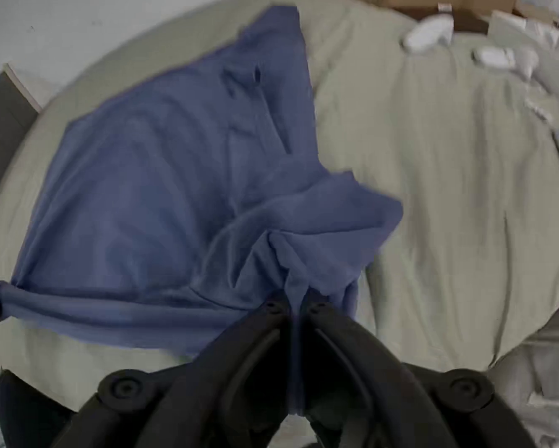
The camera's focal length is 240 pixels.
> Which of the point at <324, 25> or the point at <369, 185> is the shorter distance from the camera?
the point at <369, 185>
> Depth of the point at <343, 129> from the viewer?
approx. 20.3 cm
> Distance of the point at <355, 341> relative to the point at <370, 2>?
approx. 65.5 cm
